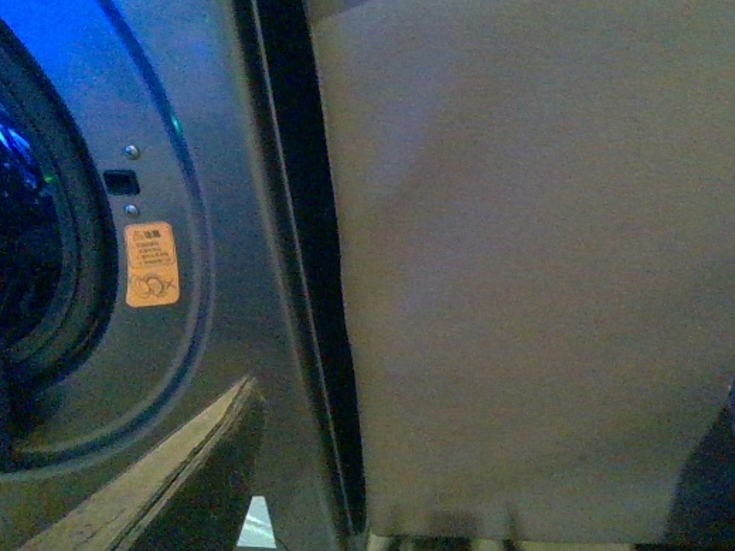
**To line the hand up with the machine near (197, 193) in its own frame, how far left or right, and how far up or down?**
147 mm to the left, 61 mm down

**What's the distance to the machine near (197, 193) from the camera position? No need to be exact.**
Roughly 323 mm

